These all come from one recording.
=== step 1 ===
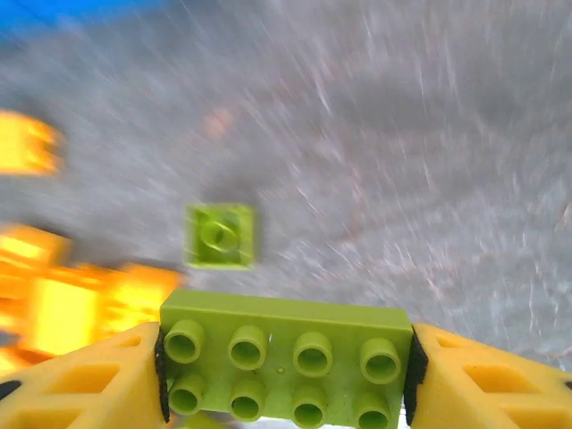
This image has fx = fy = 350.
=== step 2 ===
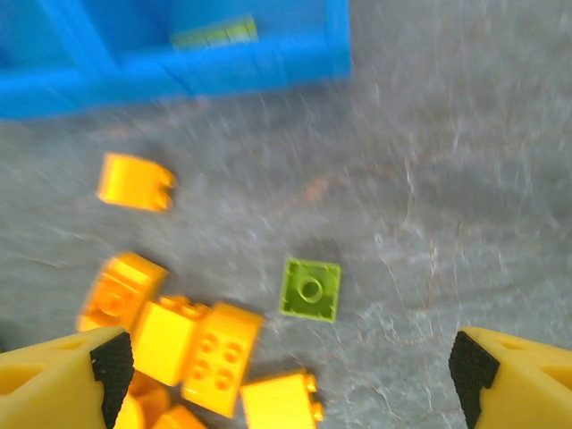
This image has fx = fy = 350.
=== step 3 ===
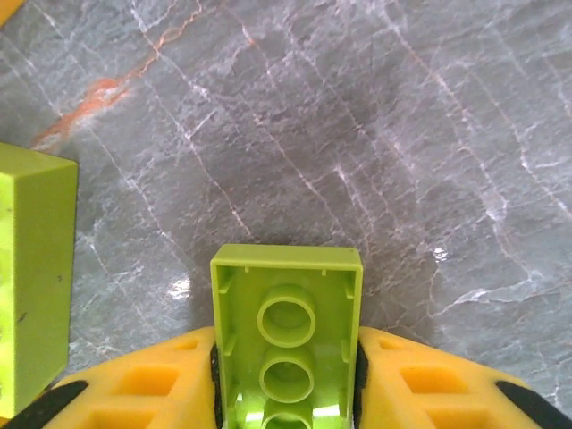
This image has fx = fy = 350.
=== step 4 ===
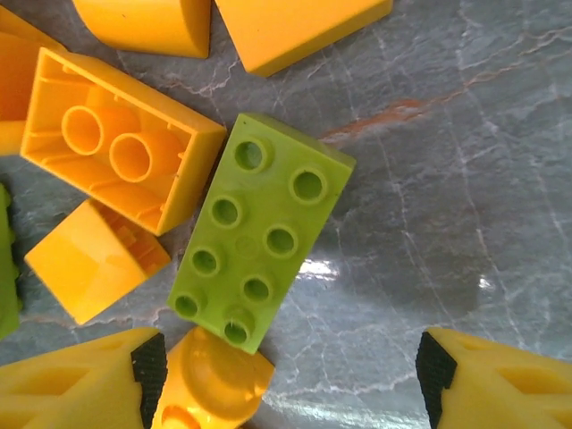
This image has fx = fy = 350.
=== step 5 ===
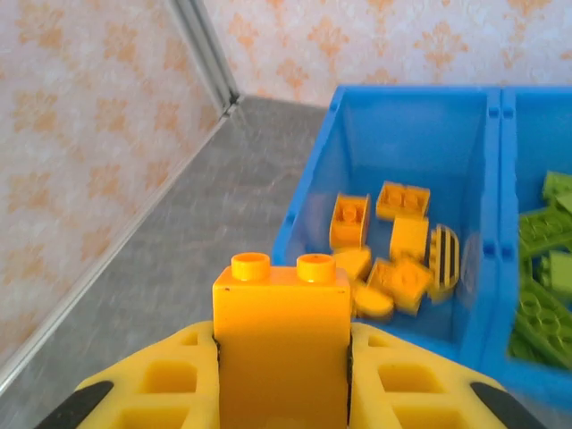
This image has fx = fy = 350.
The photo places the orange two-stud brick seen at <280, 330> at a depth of 7.9 centimeters.
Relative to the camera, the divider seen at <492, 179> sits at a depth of 25.7 centimeters.
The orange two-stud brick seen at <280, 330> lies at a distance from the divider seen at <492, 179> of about 24.0 centimeters.
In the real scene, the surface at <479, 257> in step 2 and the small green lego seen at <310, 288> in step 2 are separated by 10.4 centimeters, point to point.
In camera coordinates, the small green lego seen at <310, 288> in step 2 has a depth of 20.4 centimeters.
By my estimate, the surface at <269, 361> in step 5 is 8.0 centimeters from the camera.
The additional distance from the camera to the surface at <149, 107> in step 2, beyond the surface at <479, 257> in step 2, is 6.2 centimeters.
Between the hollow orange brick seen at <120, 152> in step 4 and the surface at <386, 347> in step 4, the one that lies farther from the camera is the surface at <386, 347> in step 4.
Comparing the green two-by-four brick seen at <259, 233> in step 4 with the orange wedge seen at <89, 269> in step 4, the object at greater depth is the orange wedge.
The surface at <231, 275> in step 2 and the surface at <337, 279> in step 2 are 7.5 centimeters apart.
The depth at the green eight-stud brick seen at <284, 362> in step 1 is 8.7 centimeters.
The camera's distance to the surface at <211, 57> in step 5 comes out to 56.5 centimeters.
